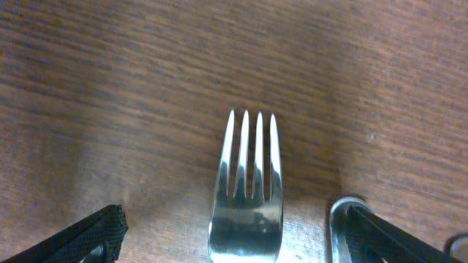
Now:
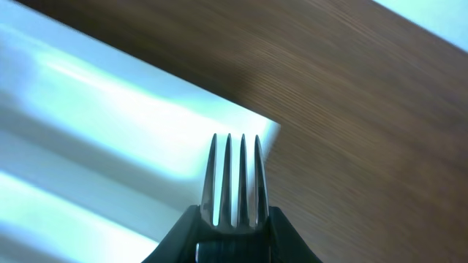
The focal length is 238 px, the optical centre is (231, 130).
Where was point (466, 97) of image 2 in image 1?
out of view
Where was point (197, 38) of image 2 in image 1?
out of view
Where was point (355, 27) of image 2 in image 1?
out of view
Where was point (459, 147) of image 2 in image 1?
out of view
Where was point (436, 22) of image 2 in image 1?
out of view
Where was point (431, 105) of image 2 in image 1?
out of view
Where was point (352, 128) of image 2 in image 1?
out of view
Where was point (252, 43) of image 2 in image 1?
out of view
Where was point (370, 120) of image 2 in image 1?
out of view
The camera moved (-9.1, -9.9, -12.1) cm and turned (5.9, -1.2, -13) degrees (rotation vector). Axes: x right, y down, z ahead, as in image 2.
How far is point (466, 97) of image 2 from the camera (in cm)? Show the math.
In image 1: out of view, so can't triangulate
Estimated depth ≈ 23.2 cm
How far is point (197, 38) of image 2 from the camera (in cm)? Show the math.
In image 1: out of view, so can't triangulate
Estimated depth ≈ 22.6 cm
